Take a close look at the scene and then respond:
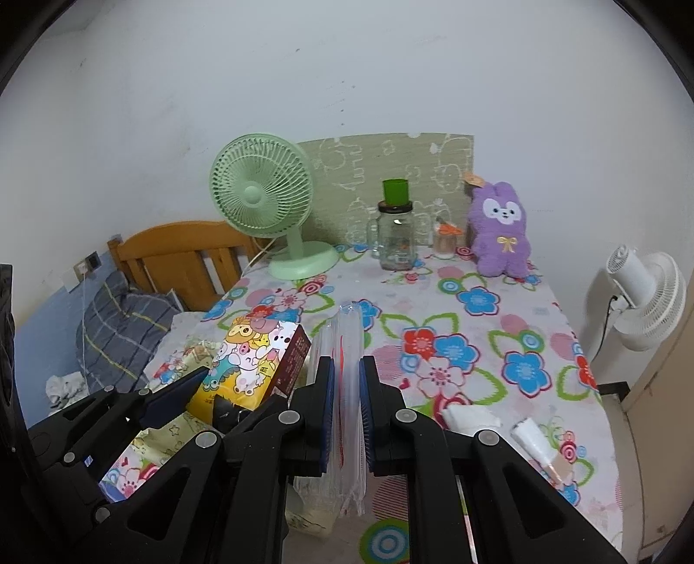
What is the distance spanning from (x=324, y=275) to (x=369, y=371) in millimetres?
486

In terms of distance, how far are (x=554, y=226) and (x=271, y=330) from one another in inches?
28.61

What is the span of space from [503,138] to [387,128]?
276 millimetres

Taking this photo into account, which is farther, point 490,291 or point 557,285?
point 557,285

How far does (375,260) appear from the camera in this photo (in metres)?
0.613

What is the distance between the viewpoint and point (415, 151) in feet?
1.749

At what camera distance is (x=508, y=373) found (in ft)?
0.998

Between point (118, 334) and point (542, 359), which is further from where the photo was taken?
point (118, 334)

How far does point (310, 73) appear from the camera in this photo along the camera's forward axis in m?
0.465

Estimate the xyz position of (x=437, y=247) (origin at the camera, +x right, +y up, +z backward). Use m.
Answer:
(0.213, 0.113, -0.579)

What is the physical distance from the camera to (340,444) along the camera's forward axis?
100 mm

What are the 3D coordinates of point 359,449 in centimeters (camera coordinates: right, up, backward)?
(0.6, -6.5, -10.2)

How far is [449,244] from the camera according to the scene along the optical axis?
561mm

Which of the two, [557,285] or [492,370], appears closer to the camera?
[492,370]

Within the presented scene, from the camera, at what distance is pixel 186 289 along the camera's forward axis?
94.1 cm

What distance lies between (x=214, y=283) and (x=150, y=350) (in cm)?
35.2

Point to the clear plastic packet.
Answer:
[347, 347]

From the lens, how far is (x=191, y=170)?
2.217 ft
